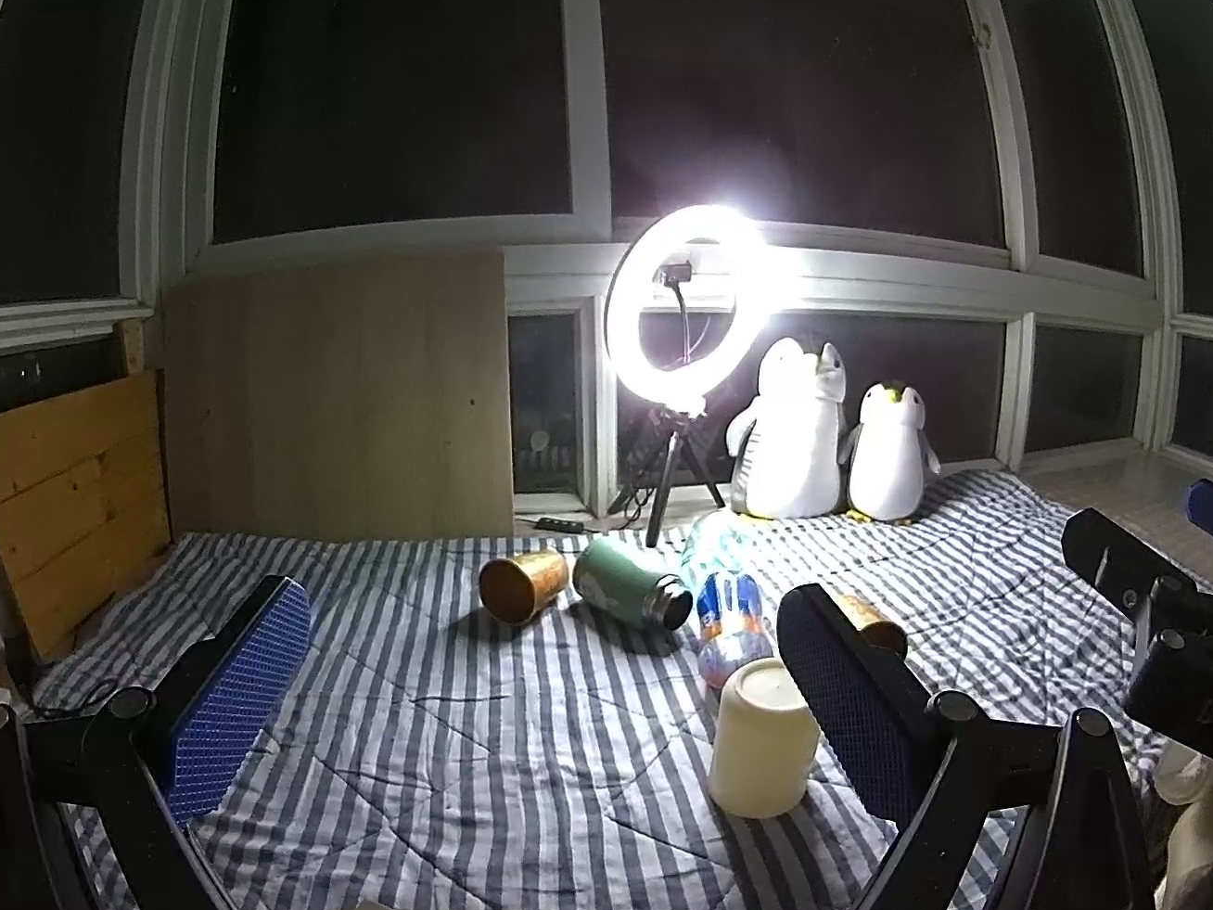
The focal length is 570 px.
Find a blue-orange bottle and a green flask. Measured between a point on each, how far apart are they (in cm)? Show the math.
Blue-orange bottle: pixel (728, 625), depth ≈ 45.5 cm
Green flask: pixel (631, 583), depth ≈ 55.6 cm
Offset across the image ≈ 7.3 cm
Depth offset = 55.6 - 45.5 = 10.1 cm
Straight-line distance = √(offset across the image² + depth offset²) = √(7.3² + 10.1²) = 12.5 cm
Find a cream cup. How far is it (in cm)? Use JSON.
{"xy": [760, 741], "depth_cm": 29.7}
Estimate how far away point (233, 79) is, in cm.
77.0
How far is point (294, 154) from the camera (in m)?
0.806
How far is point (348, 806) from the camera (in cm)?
32.3
